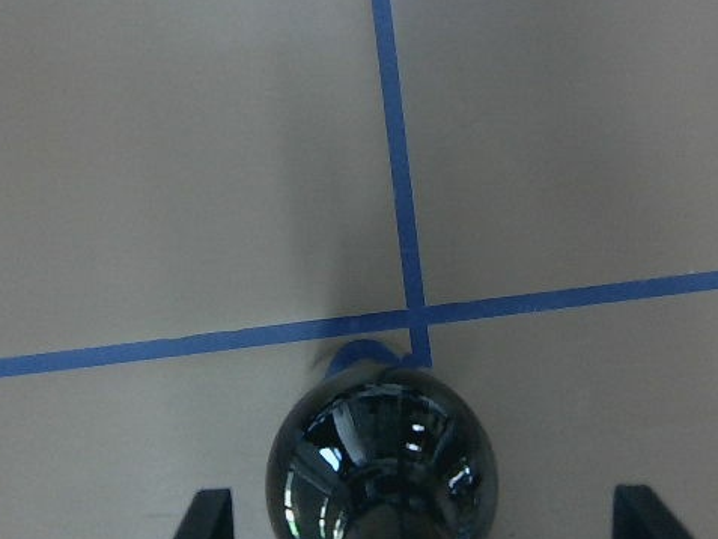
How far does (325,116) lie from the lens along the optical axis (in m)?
0.370

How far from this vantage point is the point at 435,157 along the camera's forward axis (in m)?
0.371

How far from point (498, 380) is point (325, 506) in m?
0.195

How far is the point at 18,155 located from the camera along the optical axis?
0.368m

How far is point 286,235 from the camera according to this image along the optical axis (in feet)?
1.212

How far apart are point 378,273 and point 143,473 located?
161mm

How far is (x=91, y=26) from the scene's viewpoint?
36.9 centimetres

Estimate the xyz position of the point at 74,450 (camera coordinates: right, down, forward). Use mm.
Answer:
(-148, 95, 367)

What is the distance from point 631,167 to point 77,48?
303 mm

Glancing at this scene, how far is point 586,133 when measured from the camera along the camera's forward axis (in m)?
0.372

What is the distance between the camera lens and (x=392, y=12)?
371 millimetres

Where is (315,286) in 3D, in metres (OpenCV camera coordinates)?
(-0.023, 0.009, 0.369)

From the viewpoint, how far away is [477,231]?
1.216ft

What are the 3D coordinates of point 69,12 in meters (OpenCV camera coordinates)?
(-0.154, -0.137, 0.369)

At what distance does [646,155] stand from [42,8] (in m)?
0.332

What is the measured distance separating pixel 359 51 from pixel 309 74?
2.9 centimetres

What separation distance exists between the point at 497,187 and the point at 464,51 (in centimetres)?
7.5

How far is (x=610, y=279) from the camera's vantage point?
0.371 m
